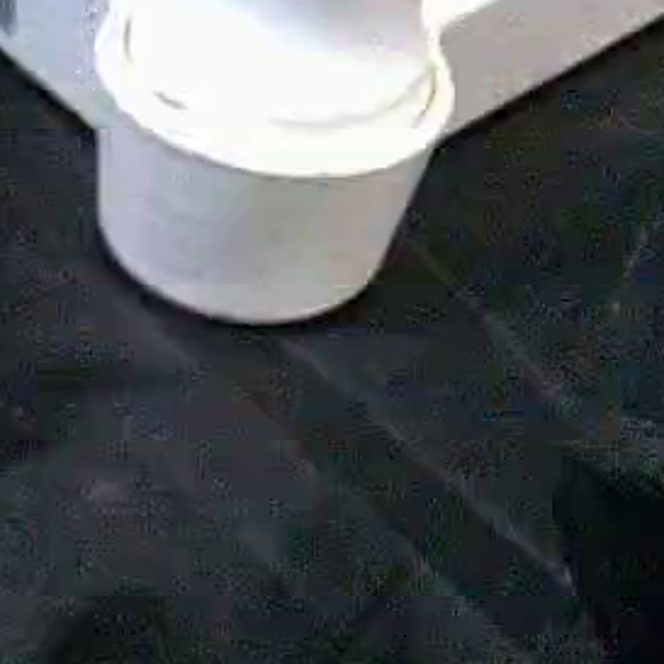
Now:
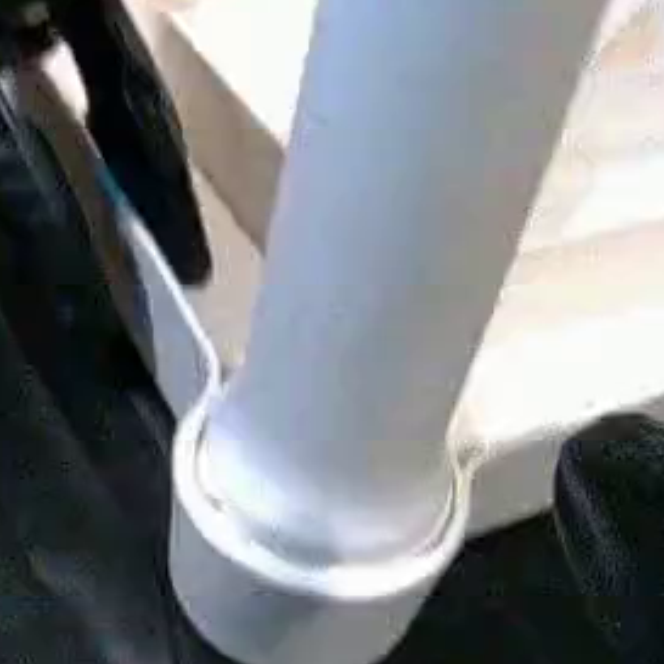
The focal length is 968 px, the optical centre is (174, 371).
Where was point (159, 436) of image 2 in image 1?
out of view
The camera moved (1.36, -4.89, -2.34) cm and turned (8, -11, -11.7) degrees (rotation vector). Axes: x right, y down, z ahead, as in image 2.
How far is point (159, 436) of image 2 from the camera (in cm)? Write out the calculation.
Match in image 1: out of view, so can't triangulate
Estimated depth ≈ 24.8 cm
